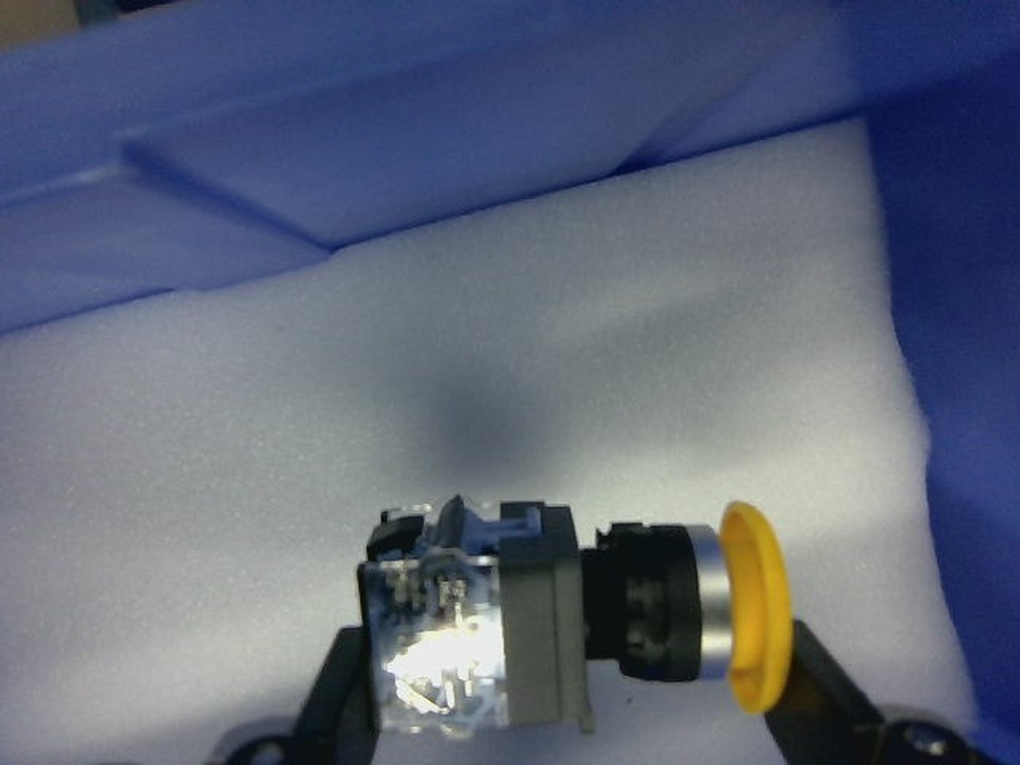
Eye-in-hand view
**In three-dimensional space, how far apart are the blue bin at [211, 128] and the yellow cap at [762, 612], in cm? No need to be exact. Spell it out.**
Ten centimetres

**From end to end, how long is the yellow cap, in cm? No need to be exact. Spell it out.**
Three centimetres

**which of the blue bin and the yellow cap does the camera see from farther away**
The yellow cap

